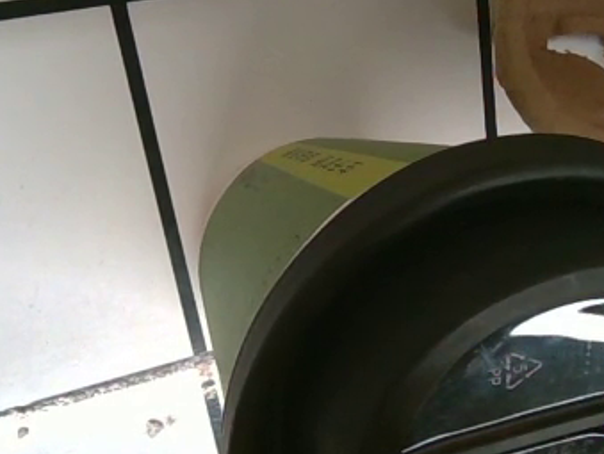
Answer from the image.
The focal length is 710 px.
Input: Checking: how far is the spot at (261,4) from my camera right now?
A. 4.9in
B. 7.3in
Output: B. 7.3in
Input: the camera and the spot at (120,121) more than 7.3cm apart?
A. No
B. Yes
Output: B. Yes
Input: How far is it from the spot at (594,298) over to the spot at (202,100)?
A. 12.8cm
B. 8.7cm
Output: A. 12.8cm
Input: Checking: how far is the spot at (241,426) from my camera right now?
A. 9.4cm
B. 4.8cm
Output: A. 9.4cm
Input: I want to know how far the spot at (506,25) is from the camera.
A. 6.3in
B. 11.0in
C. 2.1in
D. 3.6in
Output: A. 6.3in
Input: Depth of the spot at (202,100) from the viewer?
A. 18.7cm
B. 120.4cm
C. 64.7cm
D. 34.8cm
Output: A. 18.7cm
